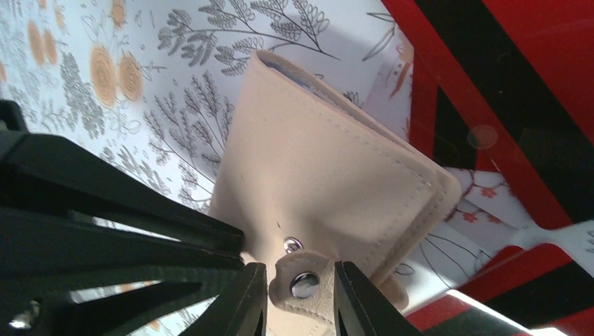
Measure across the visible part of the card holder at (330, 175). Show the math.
Actual size ≈ 6.7 cm
Opposite edges: (270, 300), (363, 111)
Size in pixels = √((363 - 270)² + (300 - 111)²) = 211 px
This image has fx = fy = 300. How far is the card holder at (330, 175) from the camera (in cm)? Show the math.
Distance = focal length × actual size / size in pixels = 300 × 6.7 / 211 = 9.5 cm
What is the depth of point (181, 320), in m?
0.224
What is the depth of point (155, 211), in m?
0.104
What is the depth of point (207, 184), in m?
0.161
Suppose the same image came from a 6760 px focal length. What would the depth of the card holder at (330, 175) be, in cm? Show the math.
Distance = focal length × actual size / size in pixels = 6760 × 6.7 / 211 = 214.7 cm
